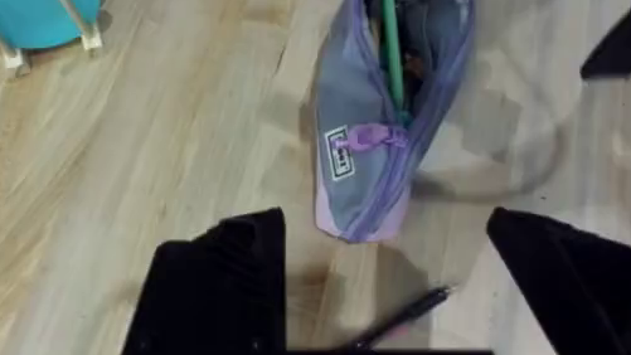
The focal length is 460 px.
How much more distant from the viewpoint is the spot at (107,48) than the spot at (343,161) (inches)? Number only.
2.5

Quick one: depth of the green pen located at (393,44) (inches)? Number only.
15.4

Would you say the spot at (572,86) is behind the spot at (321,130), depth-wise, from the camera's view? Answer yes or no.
yes

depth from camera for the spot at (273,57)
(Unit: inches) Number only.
16.8

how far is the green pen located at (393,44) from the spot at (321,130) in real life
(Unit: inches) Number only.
3.9

